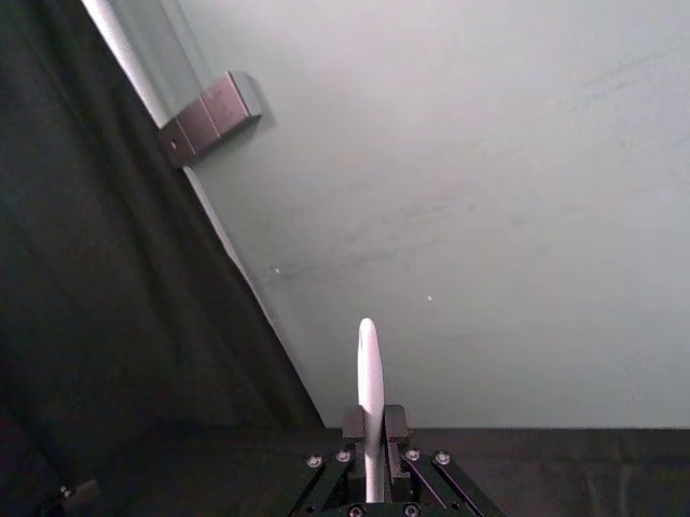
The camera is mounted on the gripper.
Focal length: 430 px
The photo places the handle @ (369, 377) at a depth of 16 centimeters.
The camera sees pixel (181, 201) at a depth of 95 centimeters.
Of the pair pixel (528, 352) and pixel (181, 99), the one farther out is pixel (181, 99).
